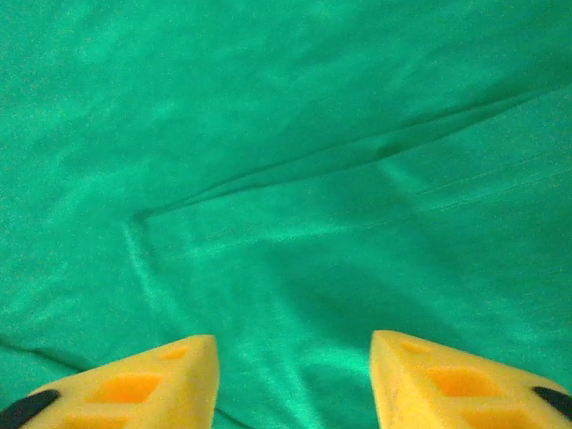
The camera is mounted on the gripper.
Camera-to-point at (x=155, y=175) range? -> 16 cm
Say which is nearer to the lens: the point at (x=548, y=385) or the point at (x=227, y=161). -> the point at (x=548, y=385)
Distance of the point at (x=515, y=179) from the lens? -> 10 cm
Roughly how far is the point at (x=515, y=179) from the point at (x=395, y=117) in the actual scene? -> 4 cm
